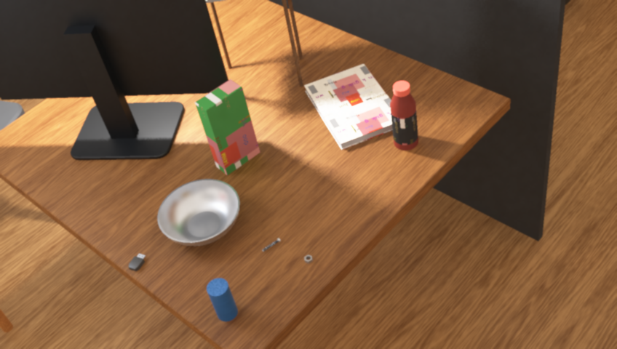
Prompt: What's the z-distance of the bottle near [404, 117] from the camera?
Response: Depth: 1.44 m.

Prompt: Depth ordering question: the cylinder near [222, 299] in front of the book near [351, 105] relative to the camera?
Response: Yes

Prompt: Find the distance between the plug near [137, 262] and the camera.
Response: 1.40 m or so.

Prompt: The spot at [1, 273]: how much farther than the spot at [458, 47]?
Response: 0.46 m farther.

